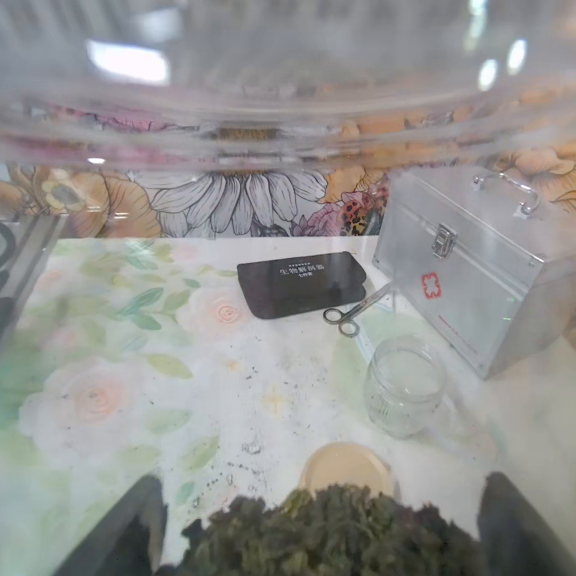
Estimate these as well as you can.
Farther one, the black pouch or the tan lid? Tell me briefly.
the black pouch
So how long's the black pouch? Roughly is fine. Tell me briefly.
Around 18 cm, longest side.
